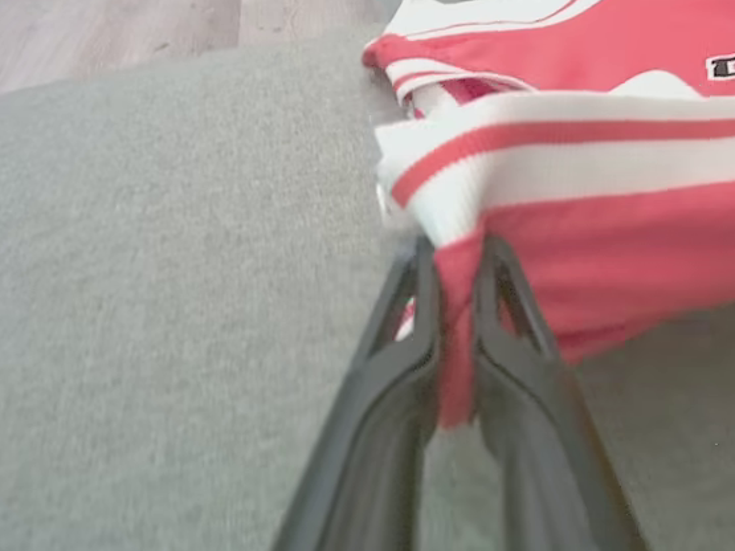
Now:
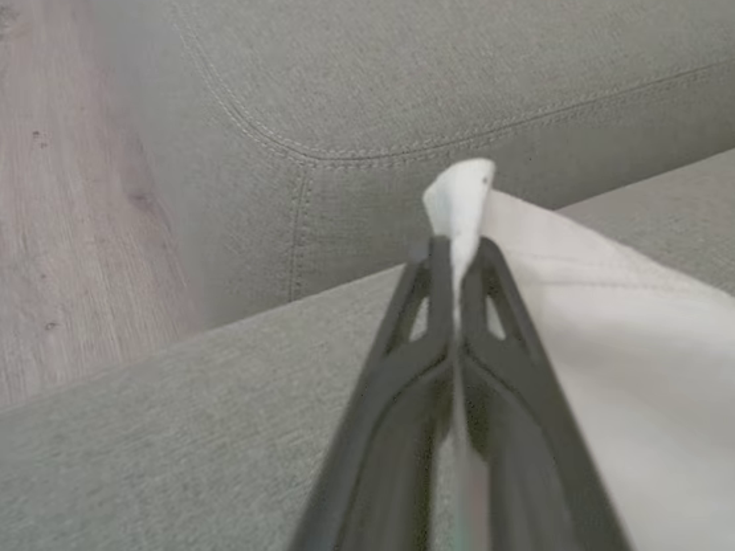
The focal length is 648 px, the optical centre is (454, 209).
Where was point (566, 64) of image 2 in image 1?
out of view
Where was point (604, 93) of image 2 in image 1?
out of view
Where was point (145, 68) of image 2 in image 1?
out of view
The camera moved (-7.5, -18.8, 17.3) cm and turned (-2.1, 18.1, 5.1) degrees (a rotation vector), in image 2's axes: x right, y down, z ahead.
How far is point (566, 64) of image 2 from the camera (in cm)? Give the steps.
In image 1: out of view, so can't triangulate
Estimated depth ≈ 40.2 cm
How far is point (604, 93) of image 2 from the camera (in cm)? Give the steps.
In image 1: out of view, so can't triangulate
Estimated depth ≈ 40.4 cm
